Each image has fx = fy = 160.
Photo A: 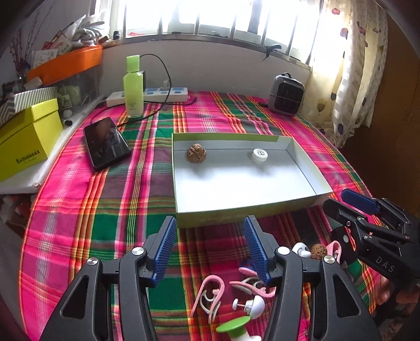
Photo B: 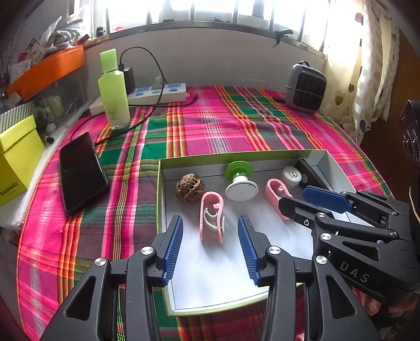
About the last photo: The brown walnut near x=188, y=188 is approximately 0.029 m in width.
